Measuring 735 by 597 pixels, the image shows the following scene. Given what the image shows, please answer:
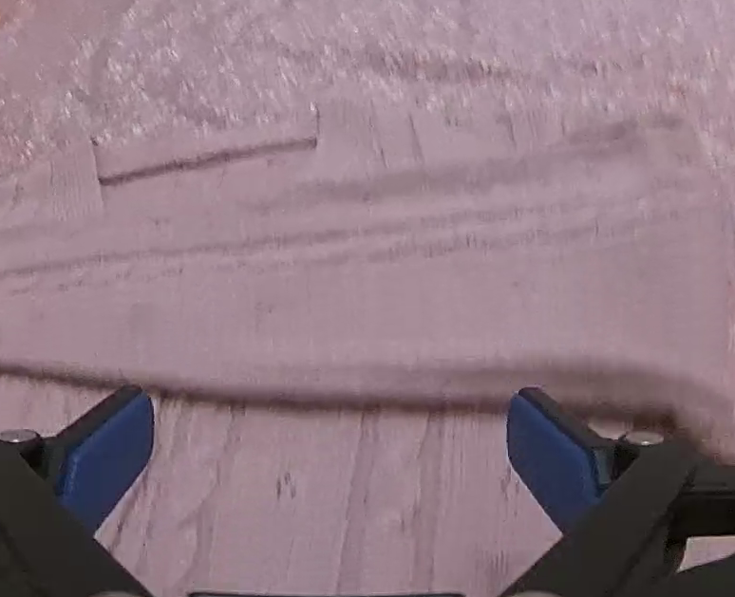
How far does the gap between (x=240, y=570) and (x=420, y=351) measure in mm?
94

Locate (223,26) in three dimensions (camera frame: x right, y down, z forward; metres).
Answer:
(-0.117, -0.221, 0.541)

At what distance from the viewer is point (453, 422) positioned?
0.743ft

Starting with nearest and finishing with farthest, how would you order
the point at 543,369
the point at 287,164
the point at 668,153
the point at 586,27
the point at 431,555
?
the point at 431,555, the point at 543,369, the point at 668,153, the point at 287,164, the point at 586,27

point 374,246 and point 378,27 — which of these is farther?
point 378,27

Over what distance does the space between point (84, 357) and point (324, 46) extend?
29.6 cm

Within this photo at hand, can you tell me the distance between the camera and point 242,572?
0.20 m

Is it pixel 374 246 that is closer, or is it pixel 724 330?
pixel 724 330

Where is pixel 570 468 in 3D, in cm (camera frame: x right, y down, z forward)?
(3.2, 2.7, 10.5)

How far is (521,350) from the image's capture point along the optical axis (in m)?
0.23

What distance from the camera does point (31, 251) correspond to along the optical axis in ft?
1.11

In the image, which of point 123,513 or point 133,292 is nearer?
point 123,513

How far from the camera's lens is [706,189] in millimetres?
273

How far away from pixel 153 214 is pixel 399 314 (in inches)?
6.21

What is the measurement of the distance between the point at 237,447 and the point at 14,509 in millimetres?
163

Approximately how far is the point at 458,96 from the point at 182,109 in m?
0.18

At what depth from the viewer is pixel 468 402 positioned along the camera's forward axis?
22.7cm

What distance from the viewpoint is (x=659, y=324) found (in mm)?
224

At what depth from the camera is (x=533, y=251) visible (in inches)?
10.55

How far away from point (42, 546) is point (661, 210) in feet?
0.85

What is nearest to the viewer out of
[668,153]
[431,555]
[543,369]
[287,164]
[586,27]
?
[431,555]

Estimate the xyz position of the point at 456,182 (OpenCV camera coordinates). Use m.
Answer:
(0.040, -0.051, 0.311)

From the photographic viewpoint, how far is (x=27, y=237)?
351 millimetres
